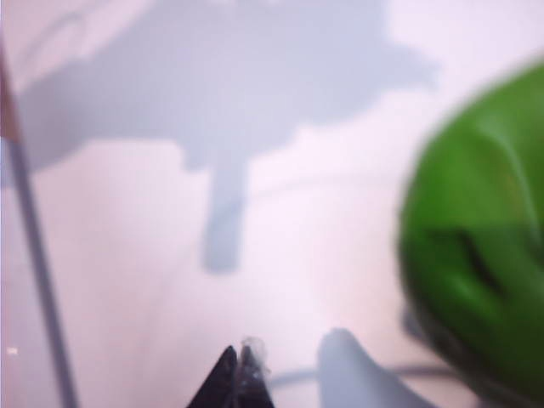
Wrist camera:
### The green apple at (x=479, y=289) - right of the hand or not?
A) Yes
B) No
A

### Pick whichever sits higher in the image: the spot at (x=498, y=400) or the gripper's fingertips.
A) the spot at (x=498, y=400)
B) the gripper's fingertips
B

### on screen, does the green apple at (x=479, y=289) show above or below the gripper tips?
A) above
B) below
A

